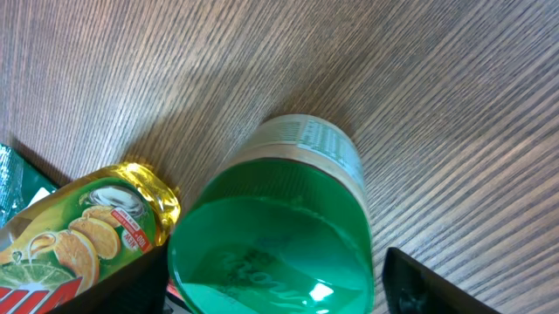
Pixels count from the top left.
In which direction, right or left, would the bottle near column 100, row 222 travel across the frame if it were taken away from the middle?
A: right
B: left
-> B
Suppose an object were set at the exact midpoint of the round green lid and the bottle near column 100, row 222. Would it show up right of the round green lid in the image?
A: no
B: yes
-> A
